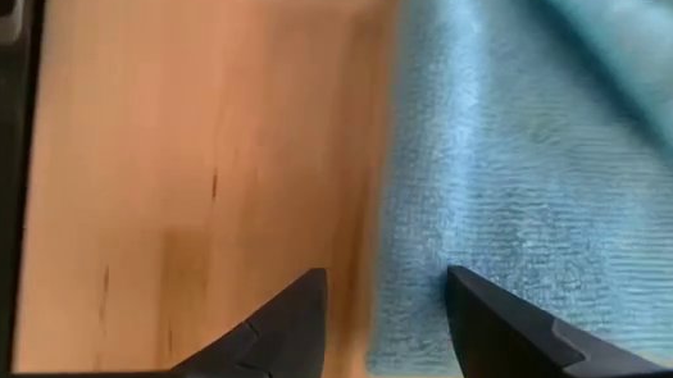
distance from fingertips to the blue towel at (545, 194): 0.056 m
